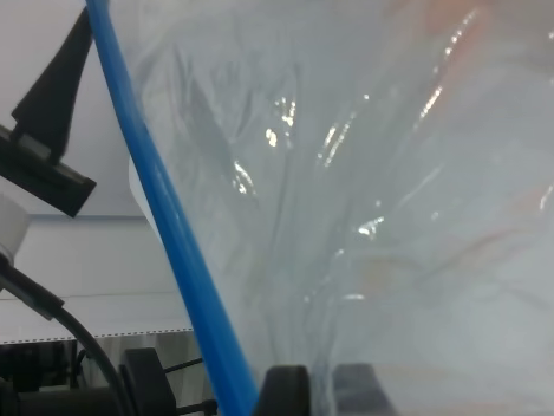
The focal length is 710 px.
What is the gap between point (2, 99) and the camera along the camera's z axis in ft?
3.14

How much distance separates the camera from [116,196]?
1.06 m

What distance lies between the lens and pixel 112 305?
180.4cm

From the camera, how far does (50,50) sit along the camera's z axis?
93.8cm

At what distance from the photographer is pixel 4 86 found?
948 mm

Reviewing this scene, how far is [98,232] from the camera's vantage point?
169.6cm

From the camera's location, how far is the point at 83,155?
101.1cm

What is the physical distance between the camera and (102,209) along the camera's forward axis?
107.2 cm
